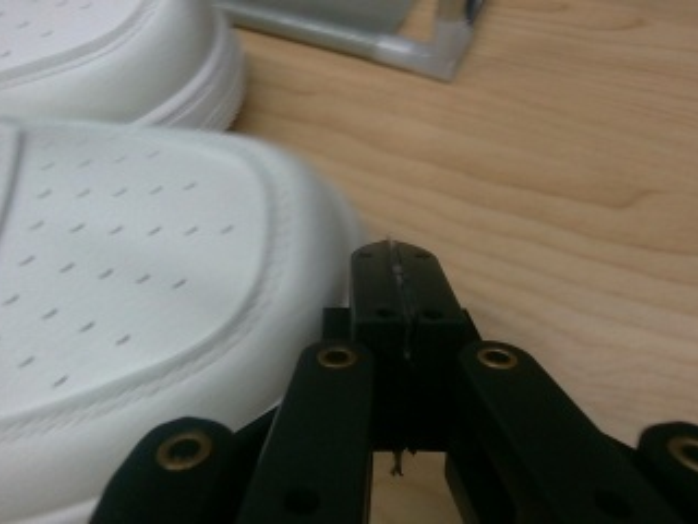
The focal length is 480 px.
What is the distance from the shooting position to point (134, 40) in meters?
0.137

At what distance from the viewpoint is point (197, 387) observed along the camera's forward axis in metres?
0.077

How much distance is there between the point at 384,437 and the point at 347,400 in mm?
20

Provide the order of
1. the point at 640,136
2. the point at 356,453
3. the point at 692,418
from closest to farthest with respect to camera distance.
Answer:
the point at 356,453
the point at 692,418
the point at 640,136

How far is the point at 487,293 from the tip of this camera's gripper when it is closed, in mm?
54

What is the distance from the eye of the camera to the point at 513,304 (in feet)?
0.490

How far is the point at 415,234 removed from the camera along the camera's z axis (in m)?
0.163

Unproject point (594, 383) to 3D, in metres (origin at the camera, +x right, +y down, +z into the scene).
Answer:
(0.070, 0.035, 0.137)

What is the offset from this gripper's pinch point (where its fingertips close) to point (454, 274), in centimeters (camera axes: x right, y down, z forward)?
(2.7, -0.3, 4.3)

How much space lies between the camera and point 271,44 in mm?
214

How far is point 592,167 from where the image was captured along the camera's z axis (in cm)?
17.3

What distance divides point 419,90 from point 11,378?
17.2 cm

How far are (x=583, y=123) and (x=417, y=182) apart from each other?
0.071 metres

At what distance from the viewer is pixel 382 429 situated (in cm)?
7.8

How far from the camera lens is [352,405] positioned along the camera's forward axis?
6.1 centimetres

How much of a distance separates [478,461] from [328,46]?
0.620 ft

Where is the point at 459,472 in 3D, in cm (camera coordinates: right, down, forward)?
(1.7, 3.3, 7.4)

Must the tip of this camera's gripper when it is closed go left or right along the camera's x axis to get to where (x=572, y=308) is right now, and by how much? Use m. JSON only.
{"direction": "right", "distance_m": 0.062}

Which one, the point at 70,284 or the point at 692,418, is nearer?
the point at 70,284

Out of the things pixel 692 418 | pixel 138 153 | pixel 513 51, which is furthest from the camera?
pixel 513 51

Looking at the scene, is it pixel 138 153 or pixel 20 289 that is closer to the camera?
pixel 20 289

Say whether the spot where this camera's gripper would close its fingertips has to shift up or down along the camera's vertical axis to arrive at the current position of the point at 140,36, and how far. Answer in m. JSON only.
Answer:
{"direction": "up", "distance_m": 0.073}

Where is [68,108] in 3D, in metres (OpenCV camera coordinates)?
(-0.083, -0.046, 0.138)

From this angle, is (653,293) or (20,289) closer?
(20,289)

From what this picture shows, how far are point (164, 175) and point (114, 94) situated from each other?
61mm

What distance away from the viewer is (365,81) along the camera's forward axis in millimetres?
200
